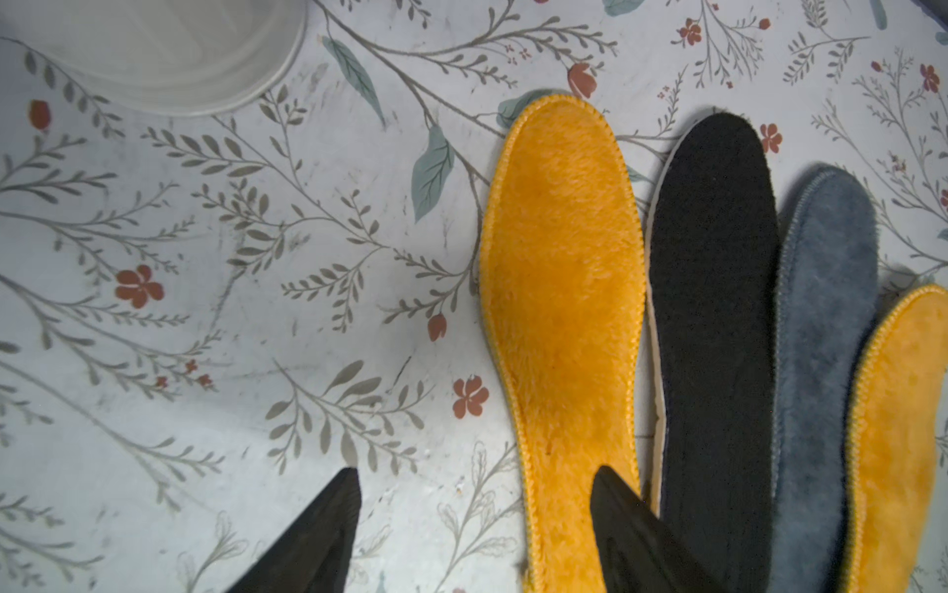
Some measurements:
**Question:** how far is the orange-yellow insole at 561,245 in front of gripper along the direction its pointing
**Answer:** The gripper's remaining advance to be level with the orange-yellow insole at 561,245 is 8 cm.

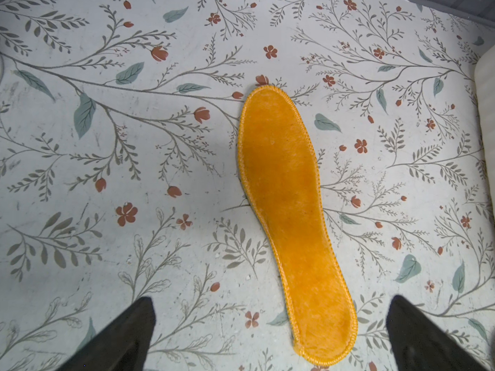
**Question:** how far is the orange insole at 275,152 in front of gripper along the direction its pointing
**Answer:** The gripper's remaining advance to be level with the orange insole at 275,152 is 16 cm.

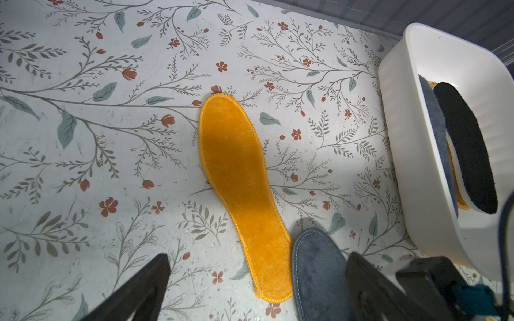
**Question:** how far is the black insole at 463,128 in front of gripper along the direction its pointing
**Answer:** The gripper's remaining advance to be level with the black insole at 463,128 is 24 cm.

